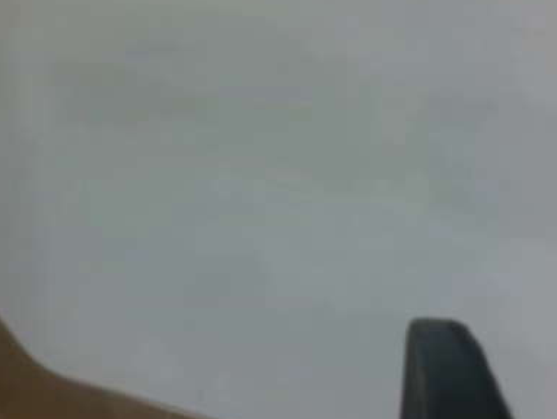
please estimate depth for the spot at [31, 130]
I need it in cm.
44.5 cm.
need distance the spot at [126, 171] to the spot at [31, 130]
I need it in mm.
It's about 55 mm.
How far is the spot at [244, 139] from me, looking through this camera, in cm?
Looks like 44.8 cm.
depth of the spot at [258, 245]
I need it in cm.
The depth is 43.1 cm.
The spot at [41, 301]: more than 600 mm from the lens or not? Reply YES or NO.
NO
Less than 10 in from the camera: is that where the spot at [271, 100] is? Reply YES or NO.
NO
